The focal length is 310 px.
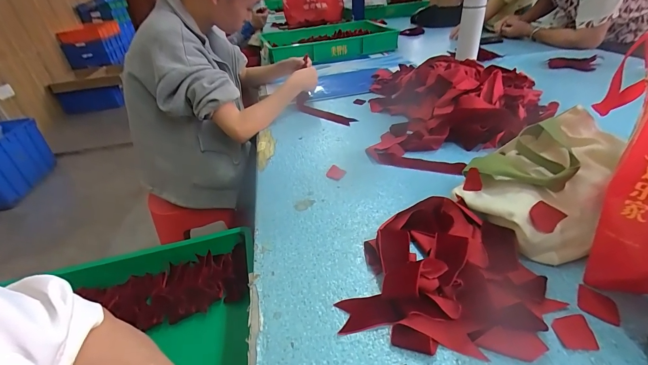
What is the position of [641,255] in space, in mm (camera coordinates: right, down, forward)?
(304, 70, 302)

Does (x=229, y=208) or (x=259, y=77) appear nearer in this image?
(x=229, y=208)

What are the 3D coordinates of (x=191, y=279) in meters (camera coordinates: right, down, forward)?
(-0.283, 0.207, 0.672)

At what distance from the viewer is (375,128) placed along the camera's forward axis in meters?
0.732

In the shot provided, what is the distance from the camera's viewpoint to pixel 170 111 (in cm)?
74.0

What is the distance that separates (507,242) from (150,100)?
78.0 cm

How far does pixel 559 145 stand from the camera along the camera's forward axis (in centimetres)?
46.0

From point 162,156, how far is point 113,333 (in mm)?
633

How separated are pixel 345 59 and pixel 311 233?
1021mm

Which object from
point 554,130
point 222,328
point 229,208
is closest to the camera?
point 554,130

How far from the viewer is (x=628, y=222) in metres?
0.310

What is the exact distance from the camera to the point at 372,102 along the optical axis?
2.880 ft

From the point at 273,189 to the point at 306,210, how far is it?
0.303ft

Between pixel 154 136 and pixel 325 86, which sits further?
pixel 325 86

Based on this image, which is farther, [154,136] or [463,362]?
[154,136]

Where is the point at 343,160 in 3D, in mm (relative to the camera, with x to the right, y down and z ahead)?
(40, -44, 635)

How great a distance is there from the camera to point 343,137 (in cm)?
71.5

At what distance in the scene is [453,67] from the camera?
728 mm

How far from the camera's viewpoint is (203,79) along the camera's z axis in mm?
696

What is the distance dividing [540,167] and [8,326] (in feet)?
1.861

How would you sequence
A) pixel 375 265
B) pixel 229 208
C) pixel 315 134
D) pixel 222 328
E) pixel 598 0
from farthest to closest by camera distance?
pixel 598 0, pixel 229 208, pixel 315 134, pixel 222 328, pixel 375 265

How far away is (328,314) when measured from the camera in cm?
35.1

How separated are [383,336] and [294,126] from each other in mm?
560
